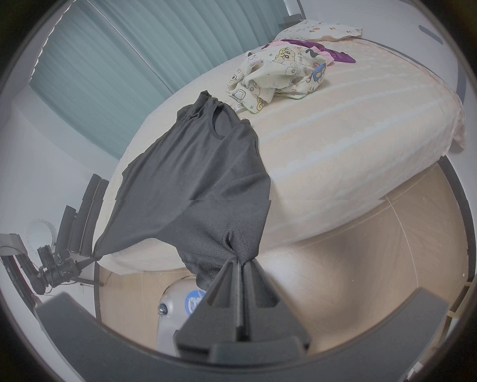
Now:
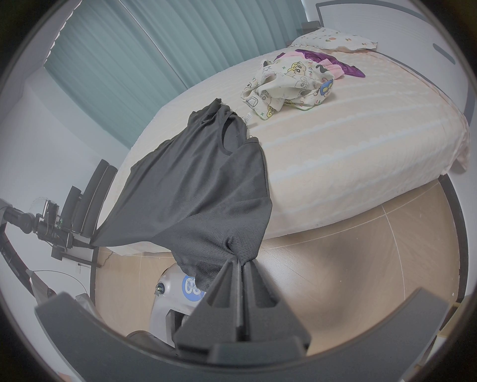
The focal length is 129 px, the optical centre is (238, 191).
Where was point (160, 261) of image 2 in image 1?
[161, 277]
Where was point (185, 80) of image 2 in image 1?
[170, 86]
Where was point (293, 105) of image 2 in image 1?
[285, 95]
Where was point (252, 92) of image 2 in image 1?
[238, 84]
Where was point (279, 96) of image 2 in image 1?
[268, 85]
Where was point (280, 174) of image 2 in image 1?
[280, 172]
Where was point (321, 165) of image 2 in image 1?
[327, 157]
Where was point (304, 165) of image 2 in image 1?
[307, 159]
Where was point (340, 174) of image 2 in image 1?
[349, 167]
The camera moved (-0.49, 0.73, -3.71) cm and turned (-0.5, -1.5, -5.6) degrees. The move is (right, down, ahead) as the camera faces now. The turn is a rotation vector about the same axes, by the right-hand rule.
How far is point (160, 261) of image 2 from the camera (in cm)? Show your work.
Same point in image 1: (161, 277)
Lens distortion: too large to triangulate
Depth ≈ 74.7 cm
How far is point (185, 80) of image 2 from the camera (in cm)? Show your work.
Same point in image 1: (170, 86)
Lens distortion: too large to triangulate
Depth ≈ 121.8 cm
